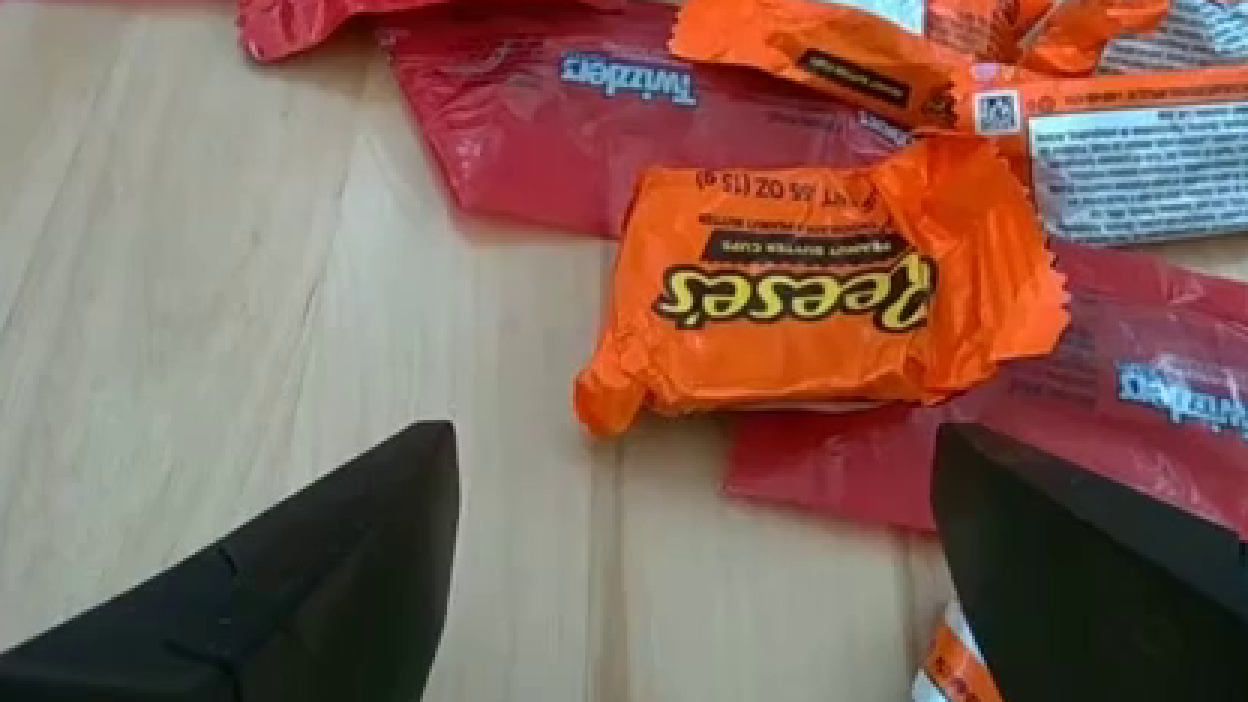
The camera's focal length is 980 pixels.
**Question:** If y grows downward from the top of the photo, does the red candy packet at (550, 94) have a bigger y than the orange packet at (817, 286)?
**Answer:** no

**Question:** If this picture were rotated 180 degrees, would the red candy packet at (550, 94) end up to the right or left of the orange packet at (817, 286)?
**Answer:** right

**Question:** To slide the red candy packet at (550, 94) toward the orange packet at (817, 286), which way should I push it, right or left, from the camera's view?
**Answer:** right

